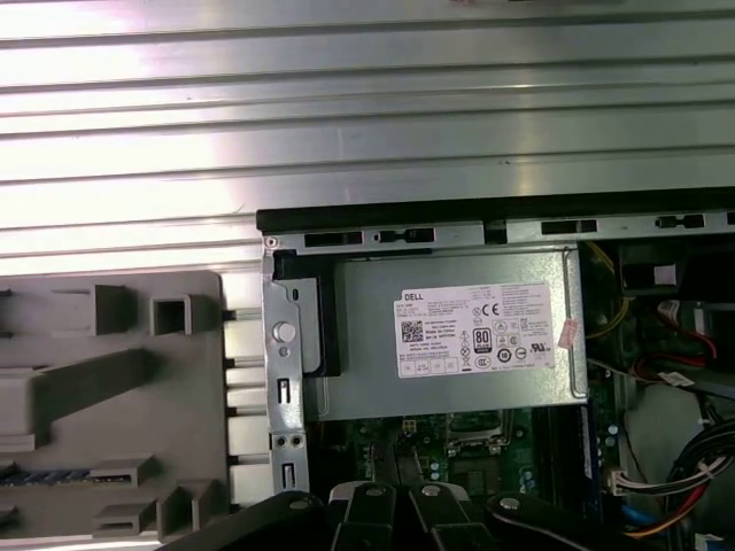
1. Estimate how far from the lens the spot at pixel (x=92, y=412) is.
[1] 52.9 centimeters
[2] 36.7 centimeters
[2] 36.7 centimeters
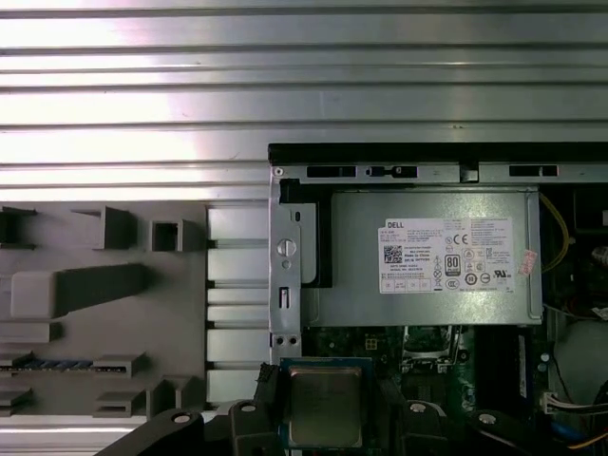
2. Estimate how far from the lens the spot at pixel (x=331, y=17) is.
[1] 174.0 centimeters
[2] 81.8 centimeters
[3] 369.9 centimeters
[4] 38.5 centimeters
[4] 38.5 centimeters
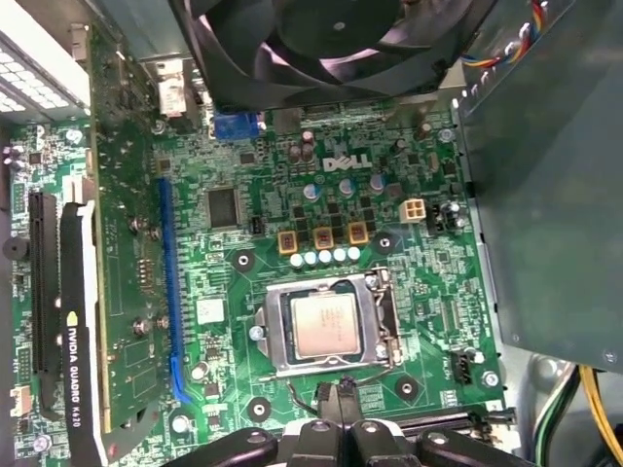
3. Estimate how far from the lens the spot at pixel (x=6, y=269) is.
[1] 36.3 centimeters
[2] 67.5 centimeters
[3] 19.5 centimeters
[3] 19.5 centimeters
